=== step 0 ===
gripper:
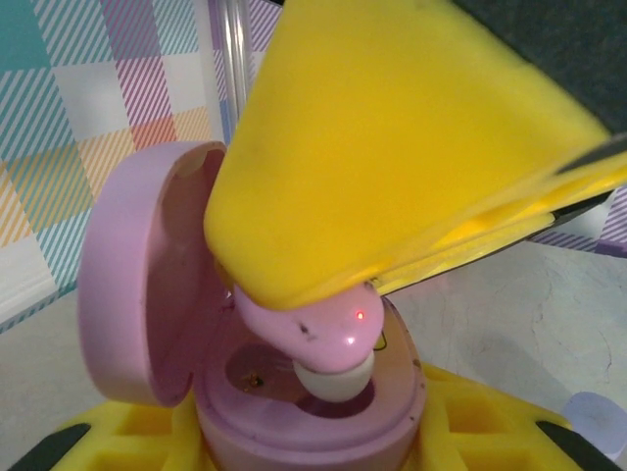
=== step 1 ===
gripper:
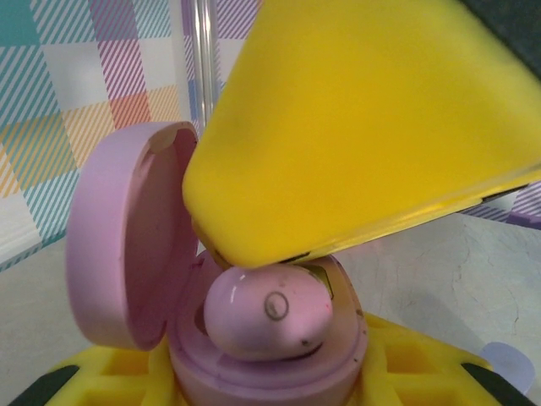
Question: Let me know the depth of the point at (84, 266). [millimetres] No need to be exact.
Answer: 43 mm

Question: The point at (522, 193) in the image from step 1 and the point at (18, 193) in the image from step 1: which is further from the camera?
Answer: the point at (522, 193) in the image from step 1

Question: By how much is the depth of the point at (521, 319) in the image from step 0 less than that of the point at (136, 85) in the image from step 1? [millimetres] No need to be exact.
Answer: 173 mm

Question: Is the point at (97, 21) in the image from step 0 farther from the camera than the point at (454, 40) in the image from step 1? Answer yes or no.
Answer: yes

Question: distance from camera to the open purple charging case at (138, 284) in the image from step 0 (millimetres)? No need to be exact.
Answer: 41 mm

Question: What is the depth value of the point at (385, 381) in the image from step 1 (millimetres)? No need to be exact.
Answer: 56 mm

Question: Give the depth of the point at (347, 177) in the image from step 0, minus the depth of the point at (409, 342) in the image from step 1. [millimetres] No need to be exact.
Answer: -30 mm

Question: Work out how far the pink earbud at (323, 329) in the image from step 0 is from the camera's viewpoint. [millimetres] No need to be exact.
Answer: 47 mm

